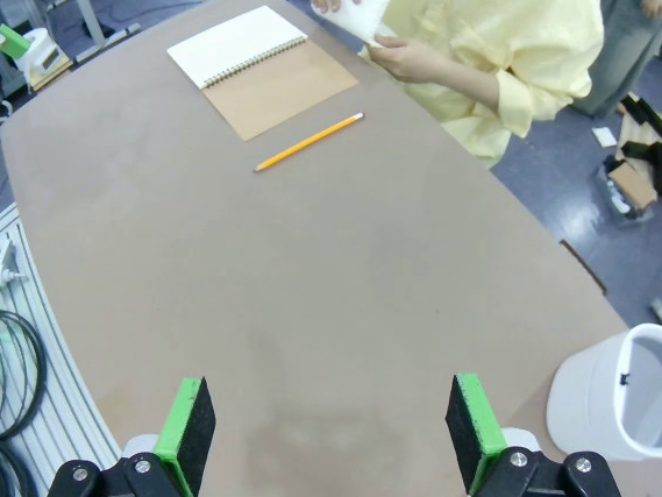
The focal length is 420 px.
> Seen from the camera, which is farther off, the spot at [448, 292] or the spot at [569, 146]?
The spot at [569, 146].
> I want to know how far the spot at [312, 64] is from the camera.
Approximately 64.5 centimeters.
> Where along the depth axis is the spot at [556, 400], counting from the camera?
Approximately 41.1 centimeters.
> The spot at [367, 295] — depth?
Approximately 48.3 centimeters.
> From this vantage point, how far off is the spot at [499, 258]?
Approximately 51.0 centimeters.
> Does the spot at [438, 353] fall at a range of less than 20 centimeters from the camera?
No.
